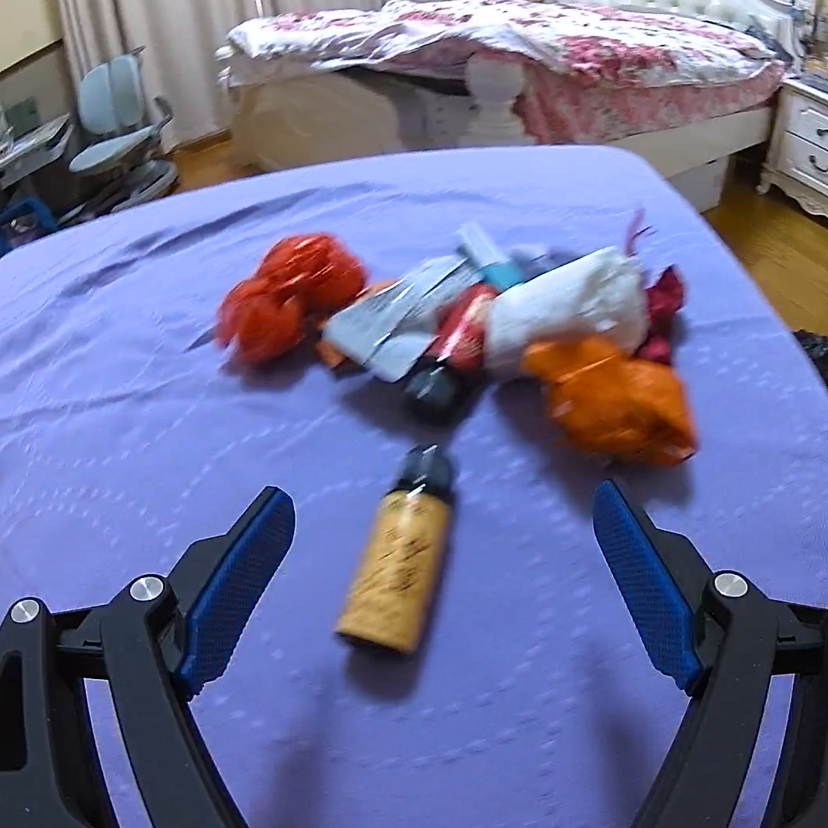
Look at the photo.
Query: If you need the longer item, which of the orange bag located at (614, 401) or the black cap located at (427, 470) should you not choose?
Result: The black cap
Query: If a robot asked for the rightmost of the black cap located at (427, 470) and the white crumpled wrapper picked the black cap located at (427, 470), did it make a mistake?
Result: Yes
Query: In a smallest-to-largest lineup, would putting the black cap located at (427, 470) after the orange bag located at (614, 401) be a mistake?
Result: Yes
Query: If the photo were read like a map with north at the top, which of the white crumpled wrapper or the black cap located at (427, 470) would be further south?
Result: The black cap
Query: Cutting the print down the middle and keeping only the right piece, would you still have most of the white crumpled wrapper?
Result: Yes
